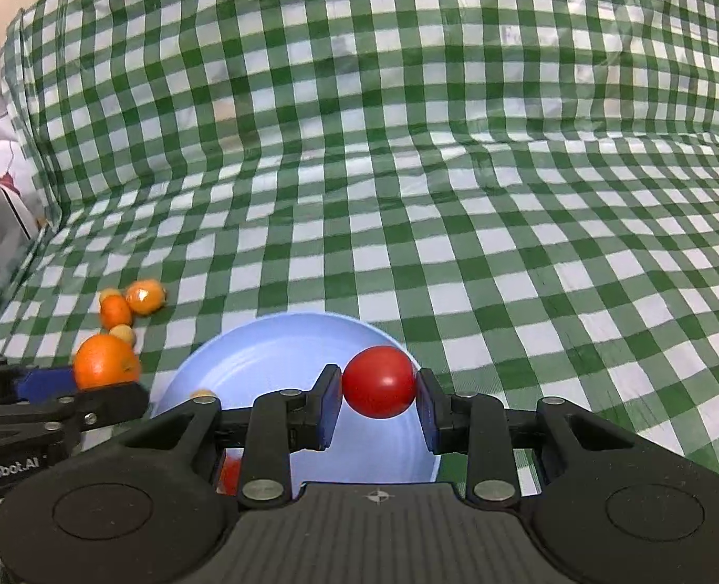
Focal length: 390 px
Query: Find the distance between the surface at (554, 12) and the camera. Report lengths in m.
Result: Around 0.423 m
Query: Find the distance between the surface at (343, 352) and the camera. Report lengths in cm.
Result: Around 28.9 cm
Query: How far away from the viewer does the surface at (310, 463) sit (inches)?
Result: Around 9.3 in
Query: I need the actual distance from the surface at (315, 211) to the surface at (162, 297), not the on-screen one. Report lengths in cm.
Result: Around 19.2 cm
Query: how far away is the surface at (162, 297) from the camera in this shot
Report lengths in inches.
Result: Around 14.2 in
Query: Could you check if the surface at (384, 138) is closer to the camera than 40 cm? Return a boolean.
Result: False
